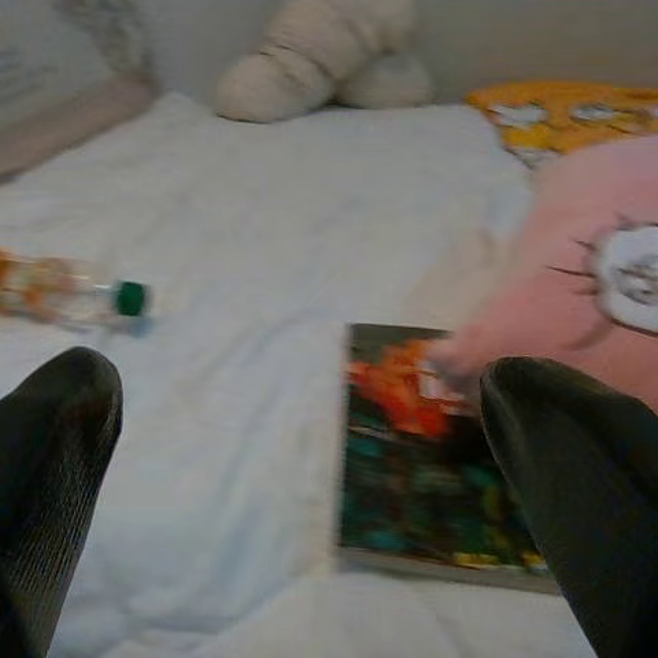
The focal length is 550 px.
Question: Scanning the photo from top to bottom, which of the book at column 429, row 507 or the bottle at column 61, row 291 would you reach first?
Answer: the bottle

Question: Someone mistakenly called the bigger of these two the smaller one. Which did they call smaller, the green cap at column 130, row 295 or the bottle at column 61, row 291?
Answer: the bottle

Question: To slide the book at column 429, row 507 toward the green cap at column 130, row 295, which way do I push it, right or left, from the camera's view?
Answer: left

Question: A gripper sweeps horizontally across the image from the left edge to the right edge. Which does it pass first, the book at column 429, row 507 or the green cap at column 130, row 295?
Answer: the green cap

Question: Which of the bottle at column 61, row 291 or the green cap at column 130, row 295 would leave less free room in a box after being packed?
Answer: the bottle

